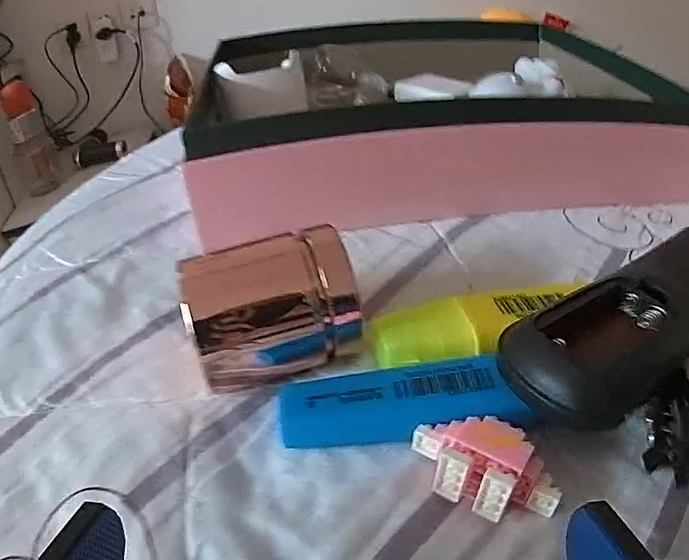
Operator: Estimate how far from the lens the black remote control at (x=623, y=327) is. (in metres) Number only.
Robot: 0.142
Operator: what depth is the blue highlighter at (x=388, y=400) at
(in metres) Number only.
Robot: 0.147
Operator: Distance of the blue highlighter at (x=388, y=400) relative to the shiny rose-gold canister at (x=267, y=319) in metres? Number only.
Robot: 0.042
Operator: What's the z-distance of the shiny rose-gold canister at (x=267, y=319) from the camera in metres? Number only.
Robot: 0.153
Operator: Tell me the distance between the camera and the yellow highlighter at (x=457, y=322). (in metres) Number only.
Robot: 0.168
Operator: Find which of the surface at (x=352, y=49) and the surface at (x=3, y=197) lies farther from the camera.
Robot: surface at (x=3, y=197)
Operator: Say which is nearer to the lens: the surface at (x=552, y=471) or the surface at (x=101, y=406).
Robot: surface at (x=552, y=471)
